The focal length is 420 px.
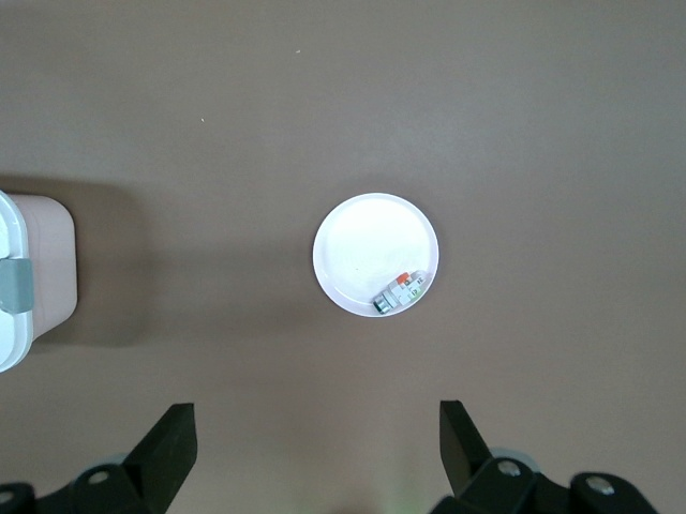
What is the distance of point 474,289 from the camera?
633 mm

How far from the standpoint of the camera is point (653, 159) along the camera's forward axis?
59.7 cm

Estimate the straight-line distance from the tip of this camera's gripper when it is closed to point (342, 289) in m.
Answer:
0.466

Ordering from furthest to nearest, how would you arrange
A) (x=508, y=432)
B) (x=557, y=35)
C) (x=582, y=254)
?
(x=508, y=432), (x=582, y=254), (x=557, y=35)

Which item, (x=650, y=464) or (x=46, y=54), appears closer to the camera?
(x=46, y=54)

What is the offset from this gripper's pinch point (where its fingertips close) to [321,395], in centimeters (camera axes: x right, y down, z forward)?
(-2.9, 16.1, 50.2)

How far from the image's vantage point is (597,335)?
642mm

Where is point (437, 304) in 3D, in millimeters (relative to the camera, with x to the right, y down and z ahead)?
(142, 71, 638)

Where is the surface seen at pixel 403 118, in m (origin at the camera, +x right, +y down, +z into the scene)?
(0.083, -0.202, 0.594)

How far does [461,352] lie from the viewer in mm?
650

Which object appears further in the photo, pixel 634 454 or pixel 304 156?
pixel 634 454

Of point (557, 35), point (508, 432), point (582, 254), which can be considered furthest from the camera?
point (508, 432)

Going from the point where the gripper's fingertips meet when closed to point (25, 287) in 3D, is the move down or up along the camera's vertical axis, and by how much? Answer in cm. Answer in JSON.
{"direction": "up", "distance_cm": 2.5}

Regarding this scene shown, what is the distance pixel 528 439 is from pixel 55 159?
0.858 m

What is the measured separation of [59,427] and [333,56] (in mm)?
736

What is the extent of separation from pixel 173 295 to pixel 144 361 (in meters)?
0.123

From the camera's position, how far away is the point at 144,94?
0.594 m

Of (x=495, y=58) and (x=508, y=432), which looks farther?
(x=508, y=432)

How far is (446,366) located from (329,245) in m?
0.266

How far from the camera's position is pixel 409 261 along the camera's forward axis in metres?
0.622

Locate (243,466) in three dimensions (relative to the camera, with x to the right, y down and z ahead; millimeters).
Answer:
(-170, 348, 689)

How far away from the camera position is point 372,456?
0.683m

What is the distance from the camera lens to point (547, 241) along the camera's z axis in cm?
62.0

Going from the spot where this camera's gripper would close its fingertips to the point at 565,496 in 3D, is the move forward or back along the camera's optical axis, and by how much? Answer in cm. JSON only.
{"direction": "back", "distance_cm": 6.5}

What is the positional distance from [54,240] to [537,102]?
69.9 cm

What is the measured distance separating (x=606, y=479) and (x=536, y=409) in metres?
0.650

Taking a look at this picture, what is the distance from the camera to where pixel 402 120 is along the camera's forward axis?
0.594 m
